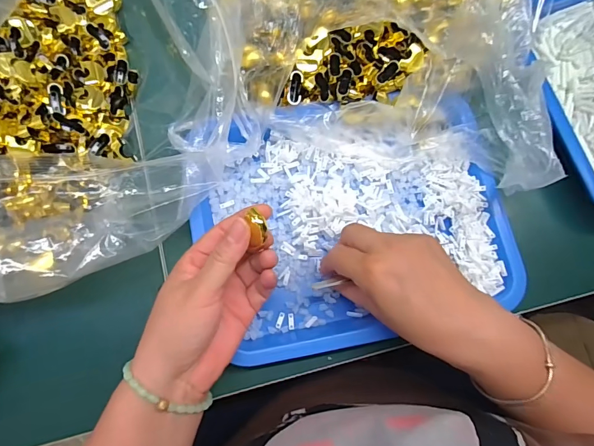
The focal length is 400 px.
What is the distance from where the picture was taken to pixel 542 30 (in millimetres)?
442

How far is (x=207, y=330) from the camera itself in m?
0.263

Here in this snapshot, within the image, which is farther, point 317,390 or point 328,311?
point 317,390

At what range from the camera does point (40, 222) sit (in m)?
0.345

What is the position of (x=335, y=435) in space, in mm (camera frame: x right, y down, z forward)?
(27, 151, 285)

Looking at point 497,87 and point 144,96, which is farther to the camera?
point 144,96

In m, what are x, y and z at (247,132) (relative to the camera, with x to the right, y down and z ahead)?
(-0.044, -0.080, 0.349)

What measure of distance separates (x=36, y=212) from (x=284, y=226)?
225mm

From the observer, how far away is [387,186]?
39.4 cm

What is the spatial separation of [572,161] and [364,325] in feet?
0.852

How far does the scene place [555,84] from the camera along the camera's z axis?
0.434 meters

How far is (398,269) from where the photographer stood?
11.28 inches

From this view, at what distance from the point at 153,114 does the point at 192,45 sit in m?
0.074

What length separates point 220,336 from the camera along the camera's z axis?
11.39 inches

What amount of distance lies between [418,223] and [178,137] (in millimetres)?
240

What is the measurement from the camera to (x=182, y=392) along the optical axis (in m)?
0.264

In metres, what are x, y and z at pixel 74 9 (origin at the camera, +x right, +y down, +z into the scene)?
(-0.223, -0.213, 0.383)

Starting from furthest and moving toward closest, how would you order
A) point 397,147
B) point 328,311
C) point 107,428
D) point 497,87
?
point 397,147 > point 328,311 > point 497,87 > point 107,428

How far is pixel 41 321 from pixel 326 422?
0.263 meters

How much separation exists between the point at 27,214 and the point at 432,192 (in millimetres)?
378

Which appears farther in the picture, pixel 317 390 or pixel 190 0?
pixel 317 390

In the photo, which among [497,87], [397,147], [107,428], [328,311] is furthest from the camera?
[397,147]

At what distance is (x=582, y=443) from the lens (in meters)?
0.252
